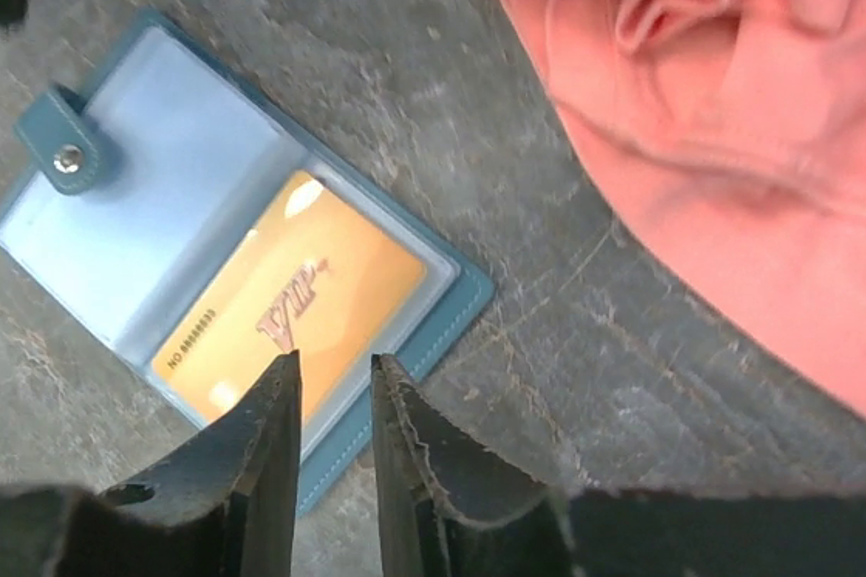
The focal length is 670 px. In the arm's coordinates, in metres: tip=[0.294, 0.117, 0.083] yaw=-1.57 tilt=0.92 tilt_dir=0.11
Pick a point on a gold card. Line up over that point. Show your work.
Gold card: pixel (319, 277)
Spot straight below the gripper: (370, 347)
Offset right in the image ≈ -0.016 m
Offset up in the image ≈ 0.023 m
Image right, in the arm's axes = (cos(yaw), sin(yaw)) = (cos(-1.57), sin(-1.57)) = (0.001, -1.000)
Image up, in the arm's axes = (-sin(yaw), cos(yaw)) = (1.000, 0.001)
Move = offset right * image right + offset up * image up = -0.016 * (0.001, -1.000) + 0.023 * (1.000, 0.001) = (0.023, 0.016) m
Goal = tip + move = (0.294, 0.117) + (0.023, 0.016) = (0.317, 0.133) m
Length of the move = sqrt(0.023^2 + 0.016^2) = 0.028 m
Lined up before the move (within 0.02 m)? 0.028 >= 0.02, so no
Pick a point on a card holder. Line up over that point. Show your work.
Card holder: pixel (215, 243)
Spot straight below the gripper: (370, 347)
Offset right in the image ≈ -0.052 m
Offset up in the image ≈ 0.035 m
Image right, in the arm's axes = (cos(yaw), sin(yaw)) = (cos(-1.57), sin(-1.57)) = (0.001, -1.000)
Image up, in the arm's axes = (-sin(yaw), cos(yaw)) = (1.000, 0.001)
Move = offset right * image right + offset up * image up = -0.052 * (0.001, -1.000) + 0.035 * (1.000, 0.001) = (0.035, 0.052) m
Goal = tip + move = (0.294, 0.117) + (0.035, 0.052) = (0.329, 0.169) m
Length of the move = sqrt(0.035^2 + 0.052^2) = 0.063 m
Lined up before the move (within 0.02 m)? 0.063 >= 0.02, so no
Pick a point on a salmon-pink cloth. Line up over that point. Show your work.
Salmon-pink cloth: pixel (766, 50)
Spot straight below the gripper: (370, 347)
Offset right in the image ≈ 0.109 m
Offset up in the image ≈ 0.081 m
Image right, in the arm's axes = (cos(yaw), sin(yaw)) = (cos(-1.57), sin(-1.57)) = (0.001, -1.000)
Image up, in the arm's axes = (-sin(yaw), cos(yaw)) = (1.000, 0.001)
Move = offset right * image right + offset up * image up = 0.109 * (0.001, -1.000) + 0.081 * (1.000, 0.001) = (0.081, -0.109) m
Goal = tip + move = (0.294, 0.117) + (0.081, -0.109) = (0.375, 0.008) m
Length of the move = sqrt(0.081^2 + (-0.109)^2) = 0.136 m
Lined up before the move (within 0.02 m)? 0.136 >= 0.02, so no
